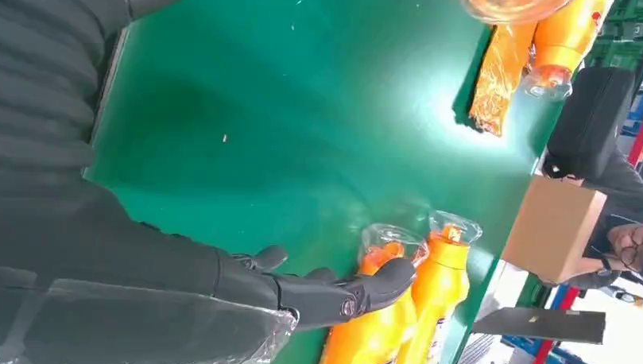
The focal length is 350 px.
Determine the distance from the surface at (381, 75) to the surface at (482, 60). Answer in centimetres. Answer in a sentence.
The distance is about 20.1 cm.
Compare the depth of the surface at (625, 291) and the surface at (482, 60). Which is farther? Answer in a sentence.
I'd go with the surface at (625, 291).
The surface at (554, 252) — depth (centimetres)? Tell me briefly.
Roughly 71.7 cm.
distance camera the surface at (432, 10)
Answer in centimetres. Tell me briefly.
Roughly 30.1 cm from the viewpoint.
Assess if the surface at (381, 75) is at a larger distance from the camera than the surface at (196, 152).
Yes
Distance, the surface at (554, 252) to the surface at (196, 152) (centimetres)? Tell me briefly.
roughly 79.5 cm
what depth is the surface at (389, 124) at
Answer in centimetres. Answer in a sentence.
The camera is 30.5 cm from the surface at (389, 124).
